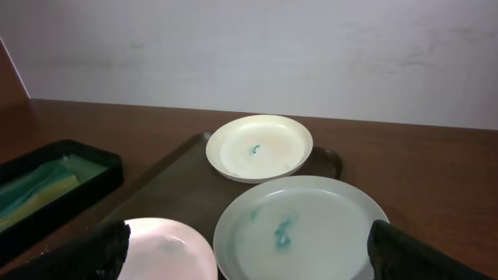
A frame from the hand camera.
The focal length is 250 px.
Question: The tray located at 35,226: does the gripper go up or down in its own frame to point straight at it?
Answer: down

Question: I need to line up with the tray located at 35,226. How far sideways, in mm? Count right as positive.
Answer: -262

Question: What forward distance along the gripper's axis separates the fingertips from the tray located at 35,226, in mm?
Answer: 162

